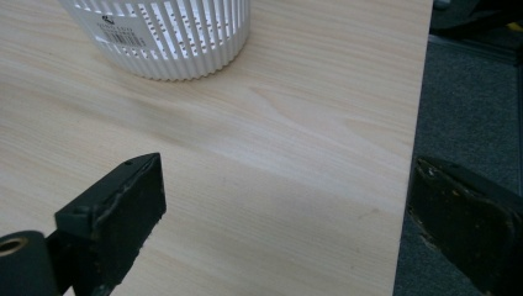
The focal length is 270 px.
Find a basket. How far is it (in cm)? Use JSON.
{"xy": [172, 40], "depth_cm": 20.0}
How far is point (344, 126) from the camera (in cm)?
23.0
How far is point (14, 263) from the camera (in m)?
0.05
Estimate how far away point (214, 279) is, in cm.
17.9
